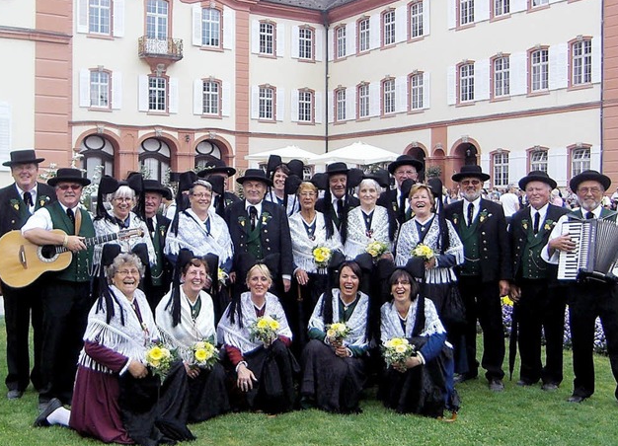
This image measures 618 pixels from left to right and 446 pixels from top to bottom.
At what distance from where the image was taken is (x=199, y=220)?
7.32 metres

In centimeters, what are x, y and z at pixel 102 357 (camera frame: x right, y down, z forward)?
(-155, 101, 585)

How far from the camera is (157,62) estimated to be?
3172 centimetres

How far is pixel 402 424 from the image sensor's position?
637 centimetres

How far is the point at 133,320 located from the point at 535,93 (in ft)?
75.7

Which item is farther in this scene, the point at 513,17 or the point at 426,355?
the point at 513,17

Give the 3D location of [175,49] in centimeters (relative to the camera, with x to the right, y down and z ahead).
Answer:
(-549, -711, 3202)

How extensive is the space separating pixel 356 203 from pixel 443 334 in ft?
6.12

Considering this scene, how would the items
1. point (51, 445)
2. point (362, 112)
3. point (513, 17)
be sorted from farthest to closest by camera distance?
point (362, 112) → point (513, 17) → point (51, 445)

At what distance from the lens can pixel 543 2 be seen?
85.4ft

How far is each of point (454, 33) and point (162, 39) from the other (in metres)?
11.7

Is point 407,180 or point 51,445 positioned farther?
point 407,180

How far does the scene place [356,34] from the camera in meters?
34.4

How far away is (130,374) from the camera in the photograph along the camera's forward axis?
5.92 meters

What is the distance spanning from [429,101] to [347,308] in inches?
973

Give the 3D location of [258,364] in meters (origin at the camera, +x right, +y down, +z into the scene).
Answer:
(-0.45, 1.25, 6.86)

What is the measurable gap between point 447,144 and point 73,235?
24552 mm

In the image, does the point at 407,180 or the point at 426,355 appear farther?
the point at 407,180

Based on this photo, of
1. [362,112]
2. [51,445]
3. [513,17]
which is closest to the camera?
[51,445]

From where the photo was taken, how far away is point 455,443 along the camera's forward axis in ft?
19.4

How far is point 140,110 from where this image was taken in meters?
31.8

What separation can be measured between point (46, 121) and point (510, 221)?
12.9 m

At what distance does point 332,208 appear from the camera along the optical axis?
25.9 ft
